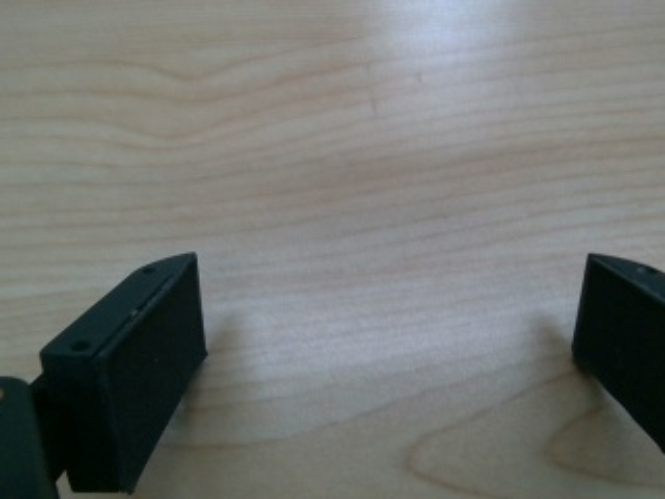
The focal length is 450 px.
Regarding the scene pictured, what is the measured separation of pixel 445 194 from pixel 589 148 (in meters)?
0.046

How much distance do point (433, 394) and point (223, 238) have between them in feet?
0.216

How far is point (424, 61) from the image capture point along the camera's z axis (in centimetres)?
14.8

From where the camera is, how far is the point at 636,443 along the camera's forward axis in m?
0.090

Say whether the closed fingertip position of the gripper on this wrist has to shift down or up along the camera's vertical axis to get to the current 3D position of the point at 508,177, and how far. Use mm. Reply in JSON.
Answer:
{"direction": "up", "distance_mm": 28}

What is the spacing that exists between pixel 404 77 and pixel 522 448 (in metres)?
0.111

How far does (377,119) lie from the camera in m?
0.137

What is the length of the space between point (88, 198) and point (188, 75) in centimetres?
5.2

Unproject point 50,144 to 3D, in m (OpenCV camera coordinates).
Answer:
(-0.086, -0.032, 0.140)

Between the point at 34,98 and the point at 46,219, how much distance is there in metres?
0.050

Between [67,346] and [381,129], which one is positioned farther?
[381,129]

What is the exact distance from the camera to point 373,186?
126mm

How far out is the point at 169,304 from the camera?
0.253ft

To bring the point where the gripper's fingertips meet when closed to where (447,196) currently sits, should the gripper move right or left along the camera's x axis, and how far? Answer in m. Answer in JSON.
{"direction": "right", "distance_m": 0.018}

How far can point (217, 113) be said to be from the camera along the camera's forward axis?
0.465 ft

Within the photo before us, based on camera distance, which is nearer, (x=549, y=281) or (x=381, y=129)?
(x=549, y=281)

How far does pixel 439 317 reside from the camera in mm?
107

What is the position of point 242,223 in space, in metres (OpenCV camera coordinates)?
(-0.024, -0.007, 0.123)

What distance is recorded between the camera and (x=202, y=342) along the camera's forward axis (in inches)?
3.80

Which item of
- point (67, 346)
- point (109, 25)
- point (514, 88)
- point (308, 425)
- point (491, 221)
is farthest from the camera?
point (109, 25)

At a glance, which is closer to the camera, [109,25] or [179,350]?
[179,350]

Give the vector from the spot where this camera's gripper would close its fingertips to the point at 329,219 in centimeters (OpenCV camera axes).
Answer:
(-1.5, -1.6, 0.9)

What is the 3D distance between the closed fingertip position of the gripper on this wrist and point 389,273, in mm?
2

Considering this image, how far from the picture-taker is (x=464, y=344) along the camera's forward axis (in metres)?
0.103

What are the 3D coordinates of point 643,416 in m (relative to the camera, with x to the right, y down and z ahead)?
(0.051, 0.028, 0.072)

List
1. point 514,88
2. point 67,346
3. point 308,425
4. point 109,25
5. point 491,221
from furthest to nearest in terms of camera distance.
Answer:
point 109,25
point 514,88
point 491,221
point 308,425
point 67,346
